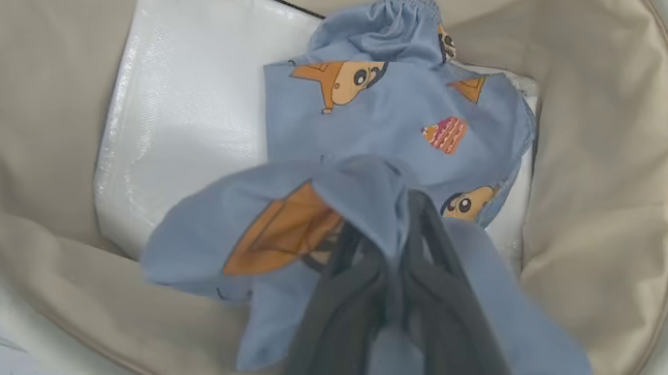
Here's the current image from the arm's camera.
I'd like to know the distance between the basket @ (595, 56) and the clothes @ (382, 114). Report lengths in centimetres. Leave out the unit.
10.7

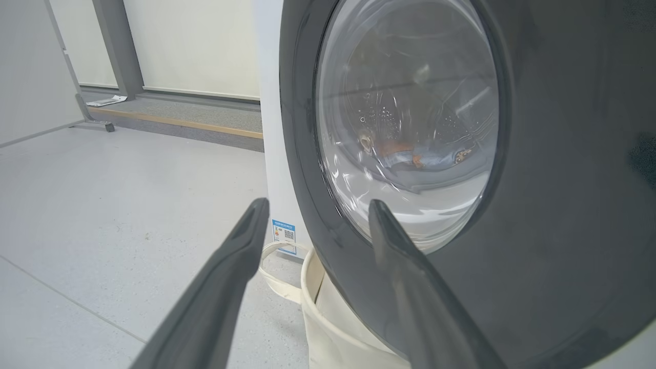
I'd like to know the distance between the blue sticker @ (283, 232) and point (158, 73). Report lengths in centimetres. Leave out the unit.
184.0

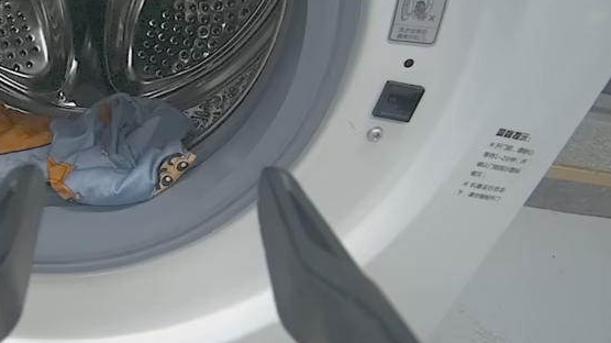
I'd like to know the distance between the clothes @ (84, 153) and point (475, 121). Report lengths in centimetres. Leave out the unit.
25.7

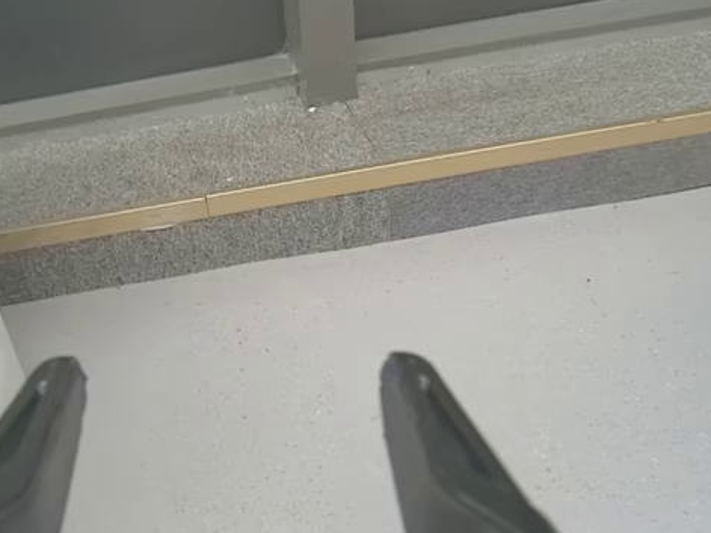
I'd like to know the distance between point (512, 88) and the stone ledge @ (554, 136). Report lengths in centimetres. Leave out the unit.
16.0

